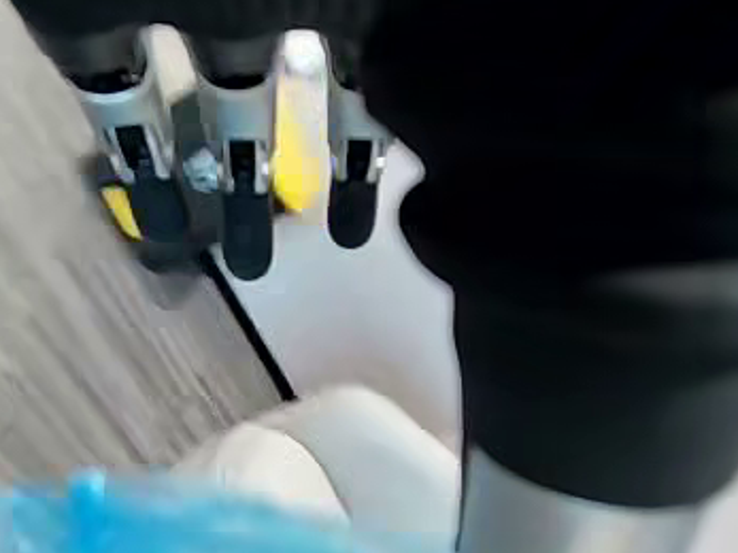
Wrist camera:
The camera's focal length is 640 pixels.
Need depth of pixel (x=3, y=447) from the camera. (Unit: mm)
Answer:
Approx. 844 millimetres
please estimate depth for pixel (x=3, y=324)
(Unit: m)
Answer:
Approx. 0.949 metres
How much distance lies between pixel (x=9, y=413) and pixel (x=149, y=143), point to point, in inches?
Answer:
Approx. 35.4 inches
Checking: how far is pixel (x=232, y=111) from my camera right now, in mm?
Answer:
Approx. 142 millimetres
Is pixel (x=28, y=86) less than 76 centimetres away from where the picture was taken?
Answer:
No
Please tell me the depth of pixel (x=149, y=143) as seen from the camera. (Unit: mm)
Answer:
Approx. 159 millimetres
